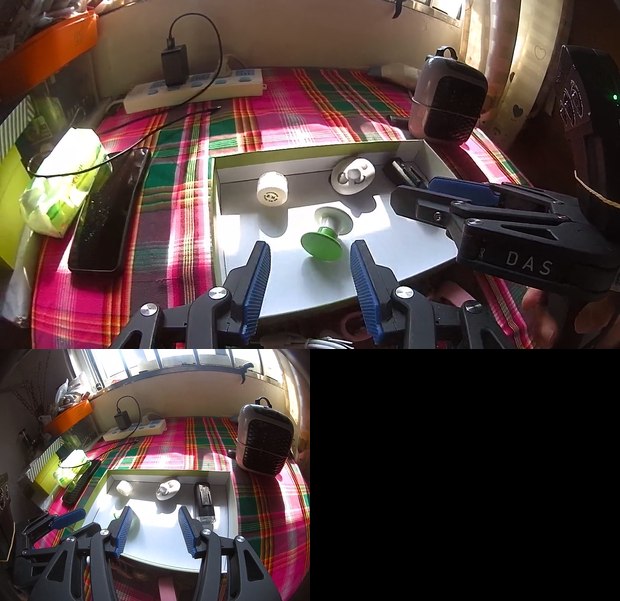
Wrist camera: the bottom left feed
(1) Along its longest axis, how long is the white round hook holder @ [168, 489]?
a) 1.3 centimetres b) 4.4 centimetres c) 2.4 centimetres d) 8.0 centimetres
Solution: b
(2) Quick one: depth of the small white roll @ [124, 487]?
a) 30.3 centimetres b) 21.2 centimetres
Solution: b
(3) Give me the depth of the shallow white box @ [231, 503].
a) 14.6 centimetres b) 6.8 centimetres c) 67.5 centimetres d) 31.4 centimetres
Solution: a
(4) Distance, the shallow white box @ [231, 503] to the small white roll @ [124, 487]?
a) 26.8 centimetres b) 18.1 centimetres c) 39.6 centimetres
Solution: b
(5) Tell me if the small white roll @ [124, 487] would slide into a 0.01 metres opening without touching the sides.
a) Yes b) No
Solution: b
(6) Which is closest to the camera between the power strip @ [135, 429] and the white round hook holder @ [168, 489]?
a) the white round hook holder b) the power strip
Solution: a
